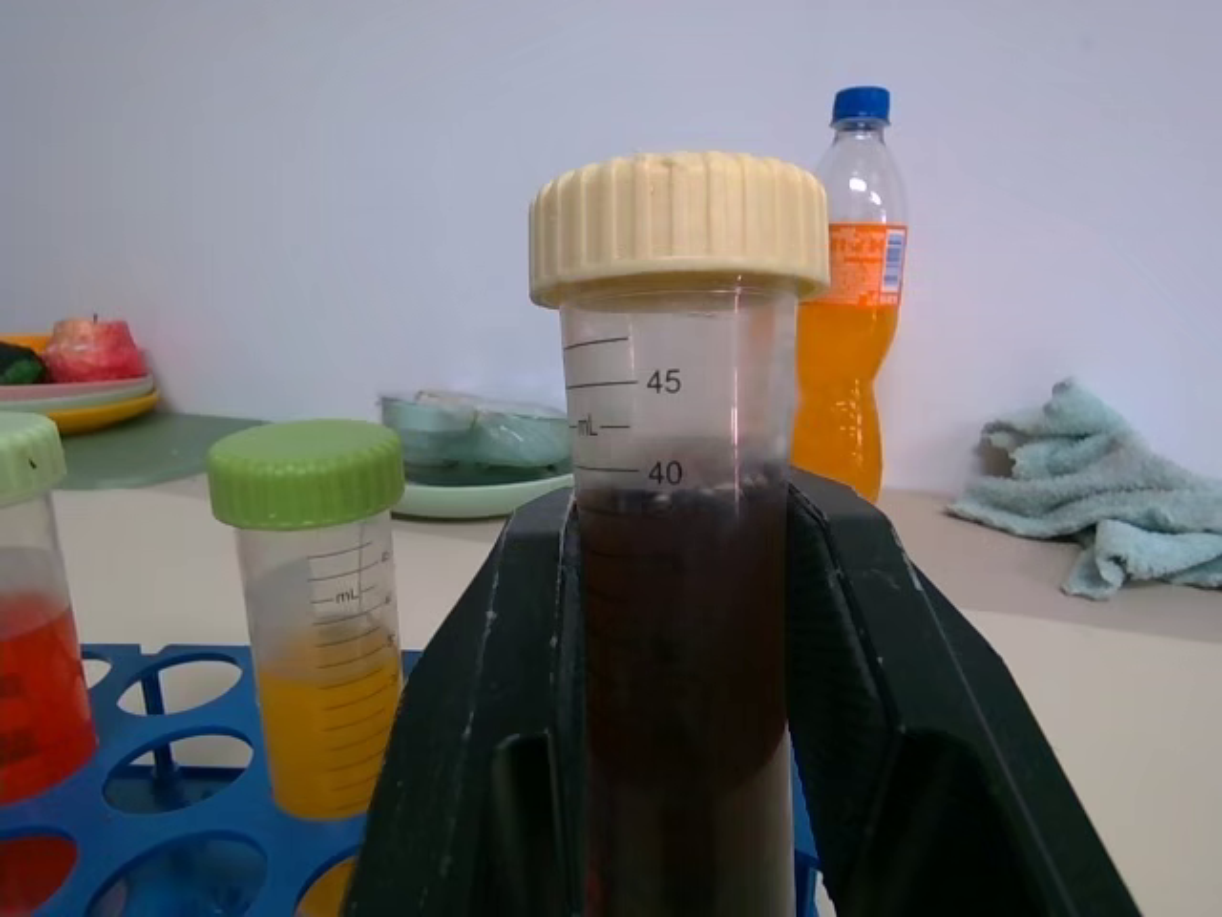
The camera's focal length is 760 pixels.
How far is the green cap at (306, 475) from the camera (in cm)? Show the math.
True size ≈ 3.3 cm
Edge pixels: (208, 480), (401, 471)
Size in the image = sqrt((401 - 208)^2 + (480 - 471)^2) = 193 px
Distance from the camera = focal length * true size / size in the image = 760 * 3.3 / 193 = 13.0 cm
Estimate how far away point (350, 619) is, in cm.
13.7
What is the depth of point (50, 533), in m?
0.153
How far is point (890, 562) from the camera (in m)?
0.072
